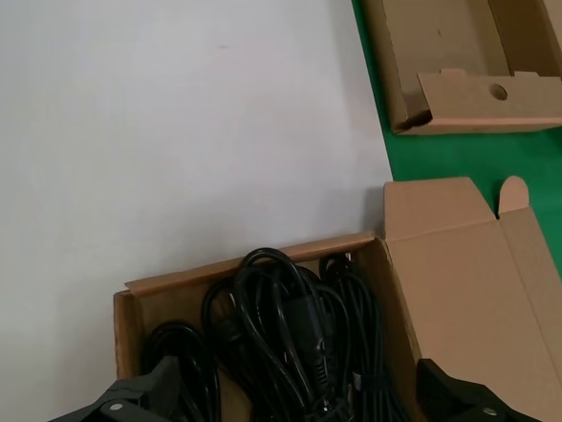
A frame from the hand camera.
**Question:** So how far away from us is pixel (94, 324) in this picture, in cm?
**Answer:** 26.6 cm

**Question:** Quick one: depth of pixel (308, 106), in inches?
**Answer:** 13.8 in

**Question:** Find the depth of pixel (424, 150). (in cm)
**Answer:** 38.0 cm

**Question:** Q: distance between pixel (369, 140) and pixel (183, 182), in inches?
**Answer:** 7.0 in

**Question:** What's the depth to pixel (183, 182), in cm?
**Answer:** 30.6 cm

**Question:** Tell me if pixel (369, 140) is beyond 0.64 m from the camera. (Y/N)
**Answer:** N

